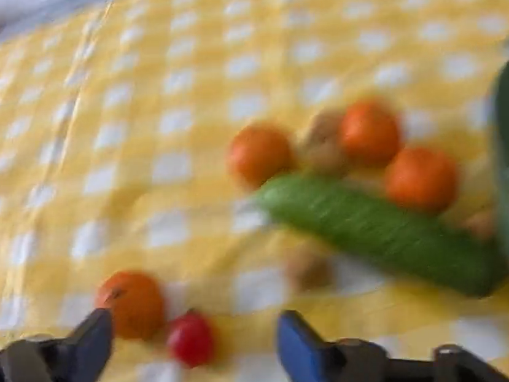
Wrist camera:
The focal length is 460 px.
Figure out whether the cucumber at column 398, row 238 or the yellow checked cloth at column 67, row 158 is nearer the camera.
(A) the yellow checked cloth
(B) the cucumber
(B)
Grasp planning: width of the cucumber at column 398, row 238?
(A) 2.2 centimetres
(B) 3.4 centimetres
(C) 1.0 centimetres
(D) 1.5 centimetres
(B)
